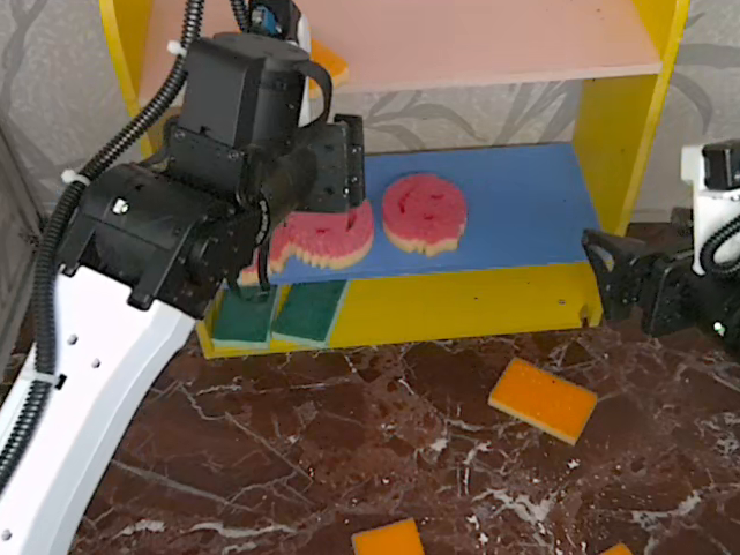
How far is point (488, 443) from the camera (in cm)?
100.6
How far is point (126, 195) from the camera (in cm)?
45.2
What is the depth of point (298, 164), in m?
0.572
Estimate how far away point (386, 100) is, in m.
1.133
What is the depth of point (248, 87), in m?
0.467
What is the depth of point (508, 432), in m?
1.017
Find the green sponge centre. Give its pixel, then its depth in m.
(307, 319), 1.095 m
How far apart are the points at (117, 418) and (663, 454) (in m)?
0.724
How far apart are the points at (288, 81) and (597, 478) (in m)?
0.663
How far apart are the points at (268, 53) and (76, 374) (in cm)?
20.4
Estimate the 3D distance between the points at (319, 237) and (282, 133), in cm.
47.0
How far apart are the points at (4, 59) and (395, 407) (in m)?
0.657
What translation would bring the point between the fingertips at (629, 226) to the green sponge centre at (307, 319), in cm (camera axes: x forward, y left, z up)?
39.2, 31.0, -8.8
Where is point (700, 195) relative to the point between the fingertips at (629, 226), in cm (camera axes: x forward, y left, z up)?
-10.9, -2.0, 1.3
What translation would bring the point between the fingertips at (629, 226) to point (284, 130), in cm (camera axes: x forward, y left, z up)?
-20.4, 25.7, 4.0
